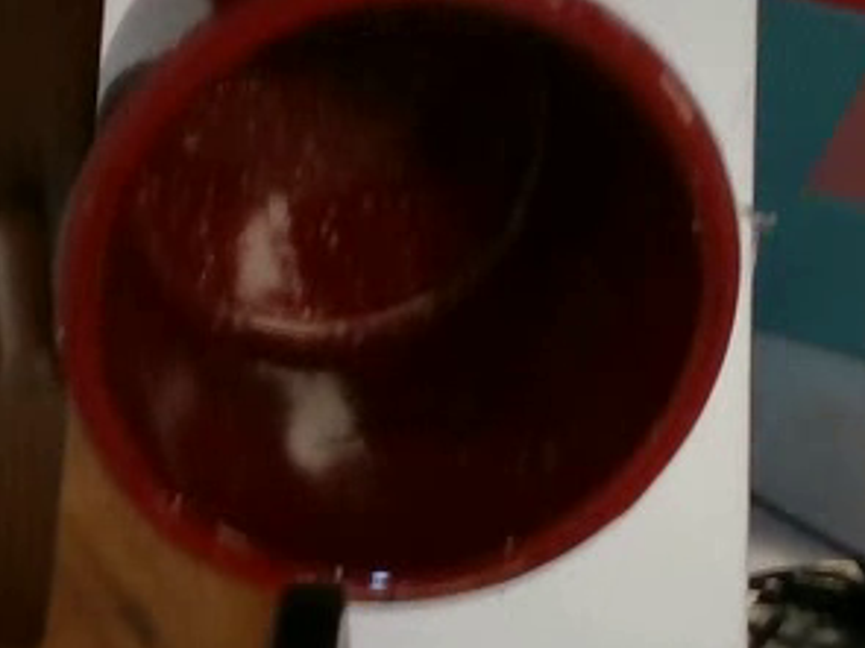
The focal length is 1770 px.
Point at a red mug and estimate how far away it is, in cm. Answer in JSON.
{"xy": [400, 250], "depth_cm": 34.0}
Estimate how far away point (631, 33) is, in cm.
24.1
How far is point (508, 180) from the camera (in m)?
0.336
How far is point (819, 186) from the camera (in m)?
1.154
